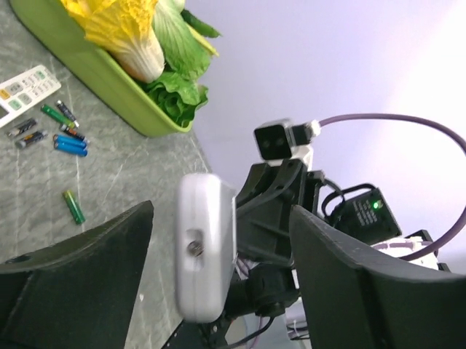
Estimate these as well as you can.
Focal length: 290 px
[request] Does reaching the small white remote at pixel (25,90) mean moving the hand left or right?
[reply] left
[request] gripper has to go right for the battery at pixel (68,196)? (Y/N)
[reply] N.
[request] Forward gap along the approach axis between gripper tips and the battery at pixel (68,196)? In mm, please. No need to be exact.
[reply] 116
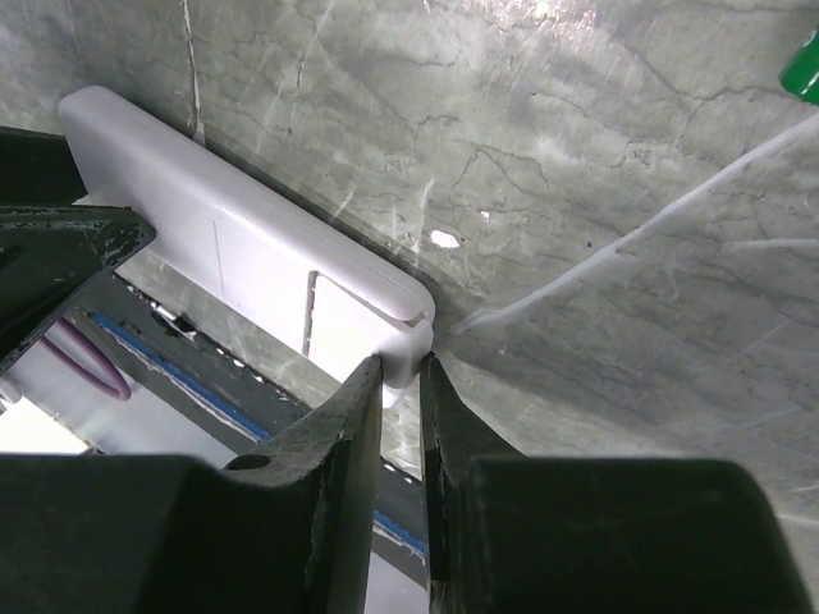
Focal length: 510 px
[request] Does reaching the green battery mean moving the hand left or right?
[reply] right
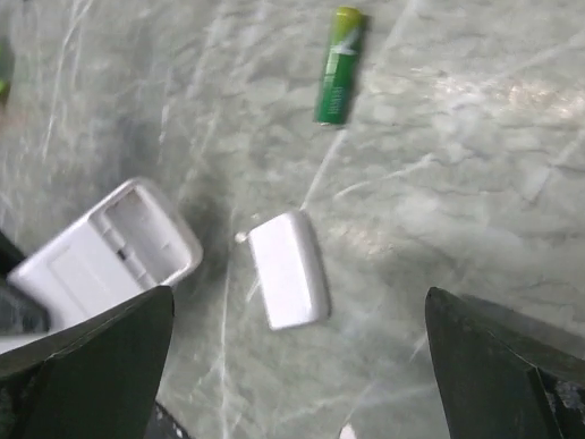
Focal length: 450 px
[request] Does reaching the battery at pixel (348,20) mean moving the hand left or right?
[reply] right
